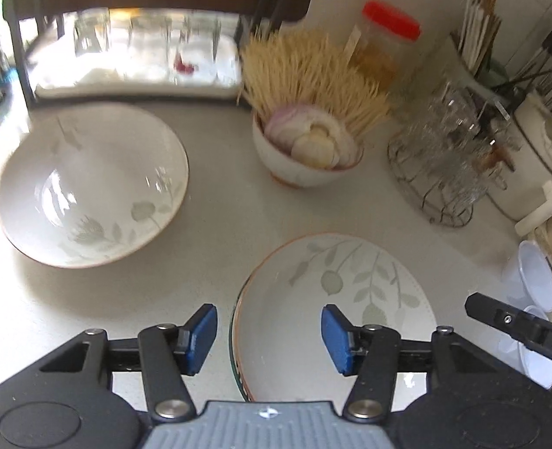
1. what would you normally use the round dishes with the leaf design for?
serving food
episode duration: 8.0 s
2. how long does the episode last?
8.0 s
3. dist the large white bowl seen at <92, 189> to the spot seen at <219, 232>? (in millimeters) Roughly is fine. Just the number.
131
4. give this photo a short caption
robot gripper over a table of dishes
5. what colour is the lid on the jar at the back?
red
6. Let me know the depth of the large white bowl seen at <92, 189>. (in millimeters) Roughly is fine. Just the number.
275
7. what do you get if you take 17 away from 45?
28
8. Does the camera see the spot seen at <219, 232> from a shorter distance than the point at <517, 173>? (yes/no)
Yes
